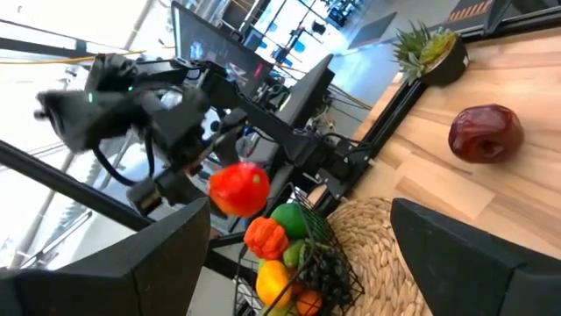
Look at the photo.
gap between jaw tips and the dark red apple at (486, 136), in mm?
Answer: 330 millimetres.
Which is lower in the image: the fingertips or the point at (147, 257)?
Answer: The point at (147, 257).
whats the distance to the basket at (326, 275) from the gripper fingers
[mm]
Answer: 348 millimetres.
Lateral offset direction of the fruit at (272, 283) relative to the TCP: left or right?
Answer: Left.
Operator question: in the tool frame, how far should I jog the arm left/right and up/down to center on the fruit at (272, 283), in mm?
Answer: Left by 20 millimetres; down by 268 millimetres.
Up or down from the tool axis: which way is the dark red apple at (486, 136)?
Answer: Down.
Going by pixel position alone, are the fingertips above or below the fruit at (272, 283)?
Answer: Above.
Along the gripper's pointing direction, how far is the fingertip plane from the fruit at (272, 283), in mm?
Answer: 238 millimetres.
